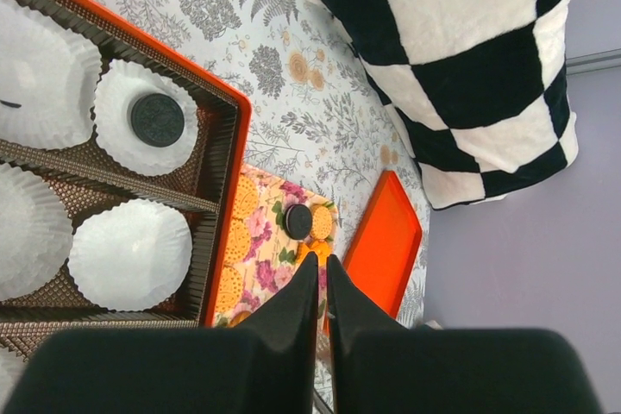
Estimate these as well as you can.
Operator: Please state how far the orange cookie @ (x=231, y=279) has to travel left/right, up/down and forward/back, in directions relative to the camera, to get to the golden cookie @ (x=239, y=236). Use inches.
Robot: right: 0.2 in; up: 1.8 in; forward: 0.3 in
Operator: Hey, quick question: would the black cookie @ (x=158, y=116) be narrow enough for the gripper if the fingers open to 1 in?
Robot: no
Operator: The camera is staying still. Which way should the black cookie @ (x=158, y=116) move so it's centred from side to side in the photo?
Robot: right
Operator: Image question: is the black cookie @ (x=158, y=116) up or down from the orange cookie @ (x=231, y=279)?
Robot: up
